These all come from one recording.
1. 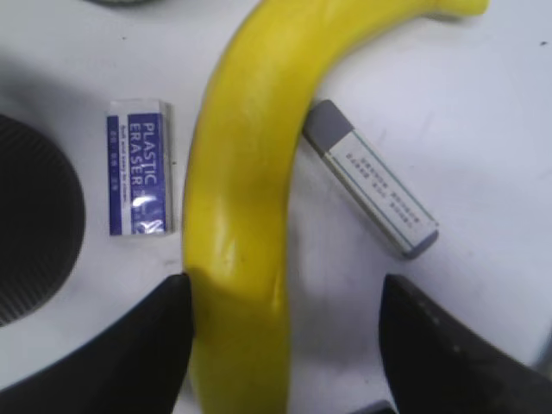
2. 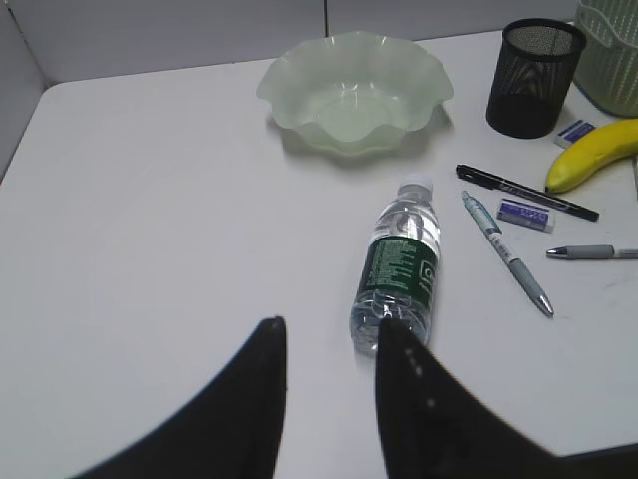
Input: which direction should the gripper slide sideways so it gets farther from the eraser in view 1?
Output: right
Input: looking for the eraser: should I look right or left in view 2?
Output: right
